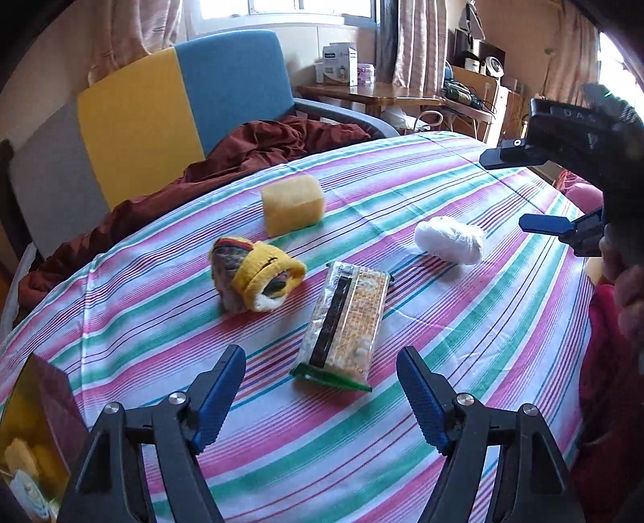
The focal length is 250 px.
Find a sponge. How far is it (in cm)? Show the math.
Pixel: (294, 202)
Opposite edges: (263, 213), (323, 193)
Apparent size = sqrt((323 - 263)^2 + (213 - 193)^2) = 63 px
Real size ≈ 6.4 cm
Depth = focal length * real size / apparent size = 250 * 6.4 / 63 = 25.4 cm
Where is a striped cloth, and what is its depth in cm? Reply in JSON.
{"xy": [137, 322], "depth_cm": 18.7}
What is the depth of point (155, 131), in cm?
53.1
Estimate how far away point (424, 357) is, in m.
0.167
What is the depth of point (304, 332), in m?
0.170
